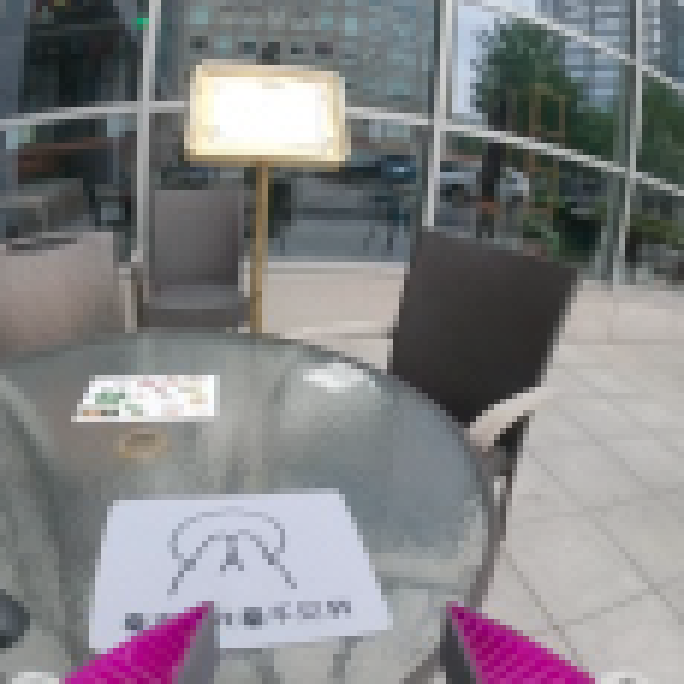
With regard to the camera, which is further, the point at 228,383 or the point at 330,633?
the point at 228,383

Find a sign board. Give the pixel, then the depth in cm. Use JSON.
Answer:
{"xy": [258, 115], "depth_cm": 132.6}

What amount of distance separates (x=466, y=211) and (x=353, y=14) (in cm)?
152.9

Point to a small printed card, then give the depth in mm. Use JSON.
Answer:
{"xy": [151, 395], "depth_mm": 783}

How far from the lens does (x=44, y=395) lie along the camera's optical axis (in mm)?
749

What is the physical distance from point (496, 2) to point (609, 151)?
4.734 feet

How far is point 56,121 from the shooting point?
262.2 centimetres

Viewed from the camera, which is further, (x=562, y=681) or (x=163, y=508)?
(x=163, y=508)

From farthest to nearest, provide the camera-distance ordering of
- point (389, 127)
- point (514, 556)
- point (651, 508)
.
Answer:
point (389, 127) → point (651, 508) → point (514, 556)

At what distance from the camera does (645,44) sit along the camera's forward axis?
3209 mm

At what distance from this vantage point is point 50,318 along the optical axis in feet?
4.777

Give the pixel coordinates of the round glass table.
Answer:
[371, 449]

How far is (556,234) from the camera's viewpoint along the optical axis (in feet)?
12.045

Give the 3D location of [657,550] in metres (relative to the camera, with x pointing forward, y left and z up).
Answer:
(1.597, -1.218, -0.745)

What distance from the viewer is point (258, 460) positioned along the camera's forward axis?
64.5 cm

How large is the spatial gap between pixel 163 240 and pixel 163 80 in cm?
101.2

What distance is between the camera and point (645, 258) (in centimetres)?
391.8

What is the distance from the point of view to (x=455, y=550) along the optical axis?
1.681ft

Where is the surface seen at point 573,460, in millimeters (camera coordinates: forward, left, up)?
(2181, -1073, -517)

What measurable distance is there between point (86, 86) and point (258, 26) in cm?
108.8
